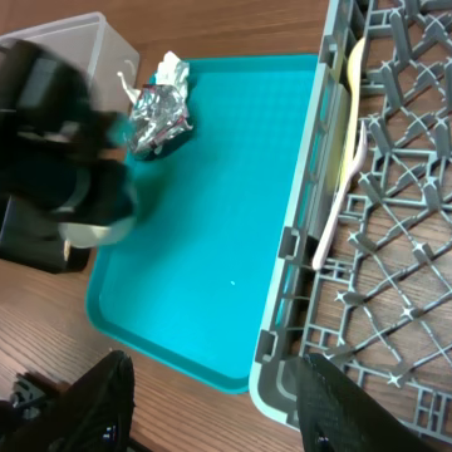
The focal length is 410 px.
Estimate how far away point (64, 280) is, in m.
0.663
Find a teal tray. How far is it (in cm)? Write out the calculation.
Position in the image: (176, 296)
Endpoints: (162, 362), (229, 58)
Size in the image = √((229 - 162)² + (362 - 58)²) = 311 px
Physical size ≈ 41.5 cm
Distance = focal length · physical size / size in the image = 410 · 41.5 / 311 = 54.7 cm
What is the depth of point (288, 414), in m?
0.341
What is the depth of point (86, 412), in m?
0.065
